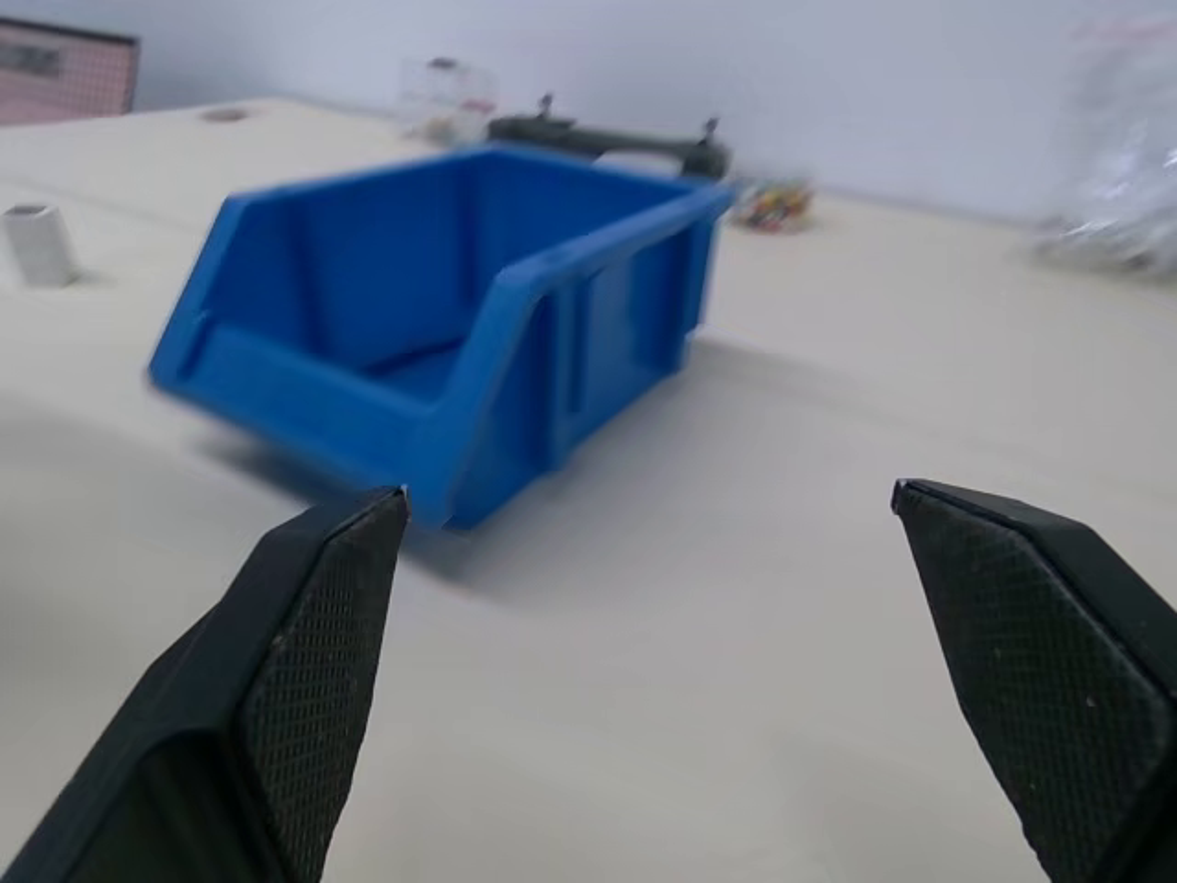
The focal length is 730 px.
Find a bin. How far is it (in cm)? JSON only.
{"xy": [565, 275], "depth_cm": 19.1}
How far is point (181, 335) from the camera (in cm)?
21.5
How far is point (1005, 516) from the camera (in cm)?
7.9
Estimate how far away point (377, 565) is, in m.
0.09
